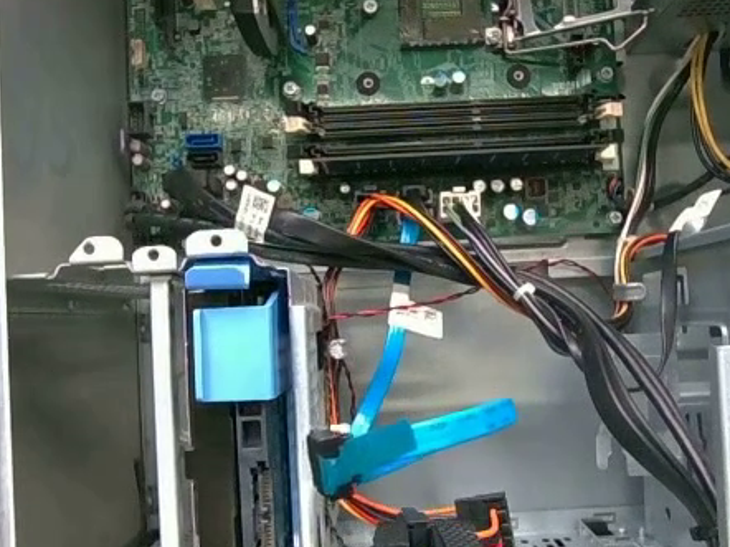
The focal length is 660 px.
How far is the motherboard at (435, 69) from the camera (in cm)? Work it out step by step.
Actual size ≈ 24.4 cm
Opposite edges: (131, 69), (620, 69)
Apparent size = 620 − 131 = 489 px
Distance = focal length × actual size ÷ apparent size = 660 × 24.4 ÷ 489 = 32.9 cm
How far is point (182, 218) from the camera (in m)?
0.273
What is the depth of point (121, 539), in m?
0.290
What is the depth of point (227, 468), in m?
0.186
